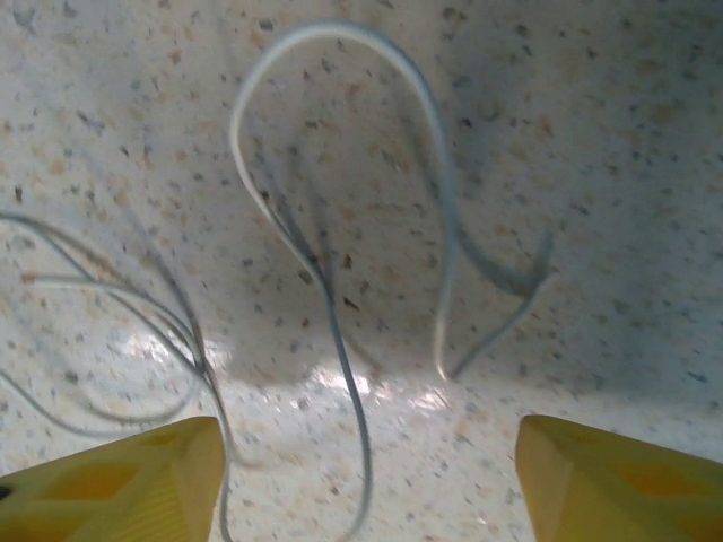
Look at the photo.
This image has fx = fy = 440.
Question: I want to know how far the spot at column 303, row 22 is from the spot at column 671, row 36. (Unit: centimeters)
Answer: That's roughly 7.4 centimeters.

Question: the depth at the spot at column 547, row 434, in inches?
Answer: Approximately 3.1 inches.

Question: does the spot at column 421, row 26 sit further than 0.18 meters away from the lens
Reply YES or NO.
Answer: NO

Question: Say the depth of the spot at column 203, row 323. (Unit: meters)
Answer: Around 0.109 meters.

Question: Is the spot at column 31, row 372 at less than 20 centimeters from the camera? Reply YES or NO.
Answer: YES

